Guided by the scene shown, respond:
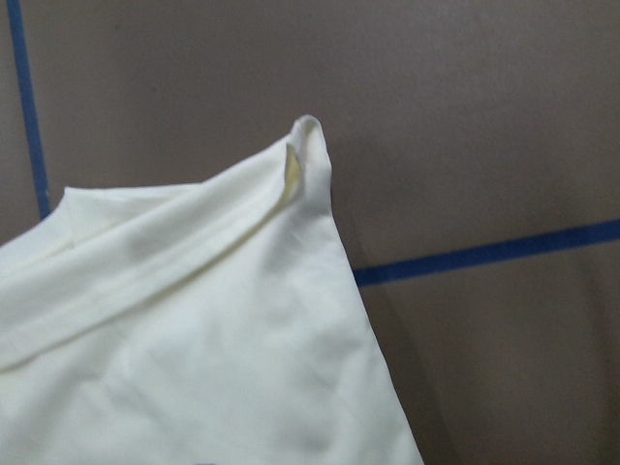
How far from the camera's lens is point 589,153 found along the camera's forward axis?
0.223 meters

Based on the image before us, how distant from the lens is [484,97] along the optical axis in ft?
0.771

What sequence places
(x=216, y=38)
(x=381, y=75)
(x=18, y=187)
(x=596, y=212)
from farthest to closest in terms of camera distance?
(x=18, y=187), (x=216, y=38), (x=381, y=75), (x=596, y=212)

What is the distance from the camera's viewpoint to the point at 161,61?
277 mm

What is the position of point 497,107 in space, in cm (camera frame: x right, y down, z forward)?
(9.7, -6.5, 23.3)

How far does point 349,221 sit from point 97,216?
156 millimetres

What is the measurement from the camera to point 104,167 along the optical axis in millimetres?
282

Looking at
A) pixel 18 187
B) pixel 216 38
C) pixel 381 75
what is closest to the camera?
pixel 381 75

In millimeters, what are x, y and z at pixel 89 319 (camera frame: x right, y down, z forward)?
(-135, 54, 272)

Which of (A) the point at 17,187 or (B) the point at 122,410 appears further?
(A) the point at 17,187

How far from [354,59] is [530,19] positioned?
93 mm

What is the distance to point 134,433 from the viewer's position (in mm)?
260

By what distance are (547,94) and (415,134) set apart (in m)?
0.068

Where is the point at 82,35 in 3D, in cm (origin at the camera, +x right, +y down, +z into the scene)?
(-14.8, -12.7, 29.0)

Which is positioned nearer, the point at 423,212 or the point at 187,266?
the point at 423,212

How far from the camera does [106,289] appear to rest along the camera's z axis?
27.2 centimetres

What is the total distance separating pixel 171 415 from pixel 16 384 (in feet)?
0.350

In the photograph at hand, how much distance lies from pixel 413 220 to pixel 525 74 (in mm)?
94

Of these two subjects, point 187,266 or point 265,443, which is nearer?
point 265,443

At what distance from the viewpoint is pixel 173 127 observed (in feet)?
0.896

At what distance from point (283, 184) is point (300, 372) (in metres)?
0.103

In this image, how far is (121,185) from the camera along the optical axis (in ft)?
0.916

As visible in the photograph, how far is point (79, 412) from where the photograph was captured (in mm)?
268
